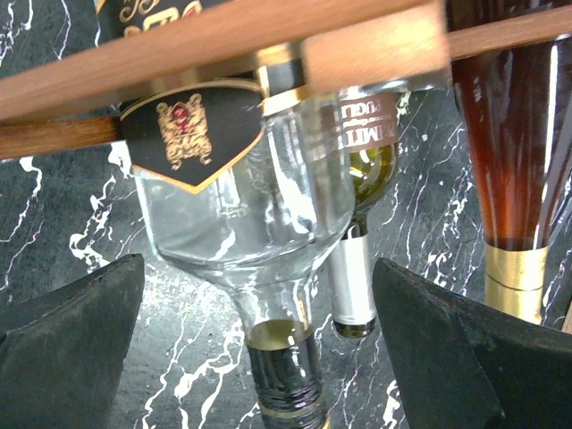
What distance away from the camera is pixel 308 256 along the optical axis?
0.418 feet

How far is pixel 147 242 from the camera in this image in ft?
0.90

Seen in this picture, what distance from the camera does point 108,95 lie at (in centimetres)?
8.1

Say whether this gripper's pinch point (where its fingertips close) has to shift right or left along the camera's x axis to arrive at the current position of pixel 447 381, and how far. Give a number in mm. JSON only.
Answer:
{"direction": "right", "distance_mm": 49}

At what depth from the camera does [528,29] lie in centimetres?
13.6

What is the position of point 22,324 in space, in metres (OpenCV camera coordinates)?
(-0.055, 0.023, 0.077)

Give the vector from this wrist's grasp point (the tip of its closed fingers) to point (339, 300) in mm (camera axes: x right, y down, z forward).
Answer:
(45, 35, 97)

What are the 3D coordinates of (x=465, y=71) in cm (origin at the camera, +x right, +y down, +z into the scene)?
(8.8, -7.1, 19.6)

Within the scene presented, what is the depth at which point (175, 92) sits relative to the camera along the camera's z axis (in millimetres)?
108

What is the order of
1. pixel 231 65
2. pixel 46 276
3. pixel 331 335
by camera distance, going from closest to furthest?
pixel 231 65 → pixel 46 276 → pixel 331 335

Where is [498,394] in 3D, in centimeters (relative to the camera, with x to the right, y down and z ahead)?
(3.9, 3.3, 7.3)

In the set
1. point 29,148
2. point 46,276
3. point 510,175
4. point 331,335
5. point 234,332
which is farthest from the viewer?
point 331,335

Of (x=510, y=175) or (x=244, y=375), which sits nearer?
(x=510, y=175)

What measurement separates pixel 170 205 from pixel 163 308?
18.9cm

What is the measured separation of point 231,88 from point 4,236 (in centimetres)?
21.8

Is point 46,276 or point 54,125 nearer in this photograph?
point 54,125

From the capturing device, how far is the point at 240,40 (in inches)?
2.50

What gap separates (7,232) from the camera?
236mm

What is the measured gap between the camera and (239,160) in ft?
0.36

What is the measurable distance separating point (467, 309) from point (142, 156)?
10.1cm

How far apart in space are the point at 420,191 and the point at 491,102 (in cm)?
18.3

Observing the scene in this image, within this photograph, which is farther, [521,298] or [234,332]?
[234,332]

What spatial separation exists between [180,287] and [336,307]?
119mm

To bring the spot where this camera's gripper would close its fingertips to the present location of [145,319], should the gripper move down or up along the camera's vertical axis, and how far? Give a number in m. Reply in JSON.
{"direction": "down", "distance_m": 0.059}

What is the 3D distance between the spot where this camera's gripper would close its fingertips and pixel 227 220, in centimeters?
3.7

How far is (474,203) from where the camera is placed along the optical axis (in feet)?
1.32
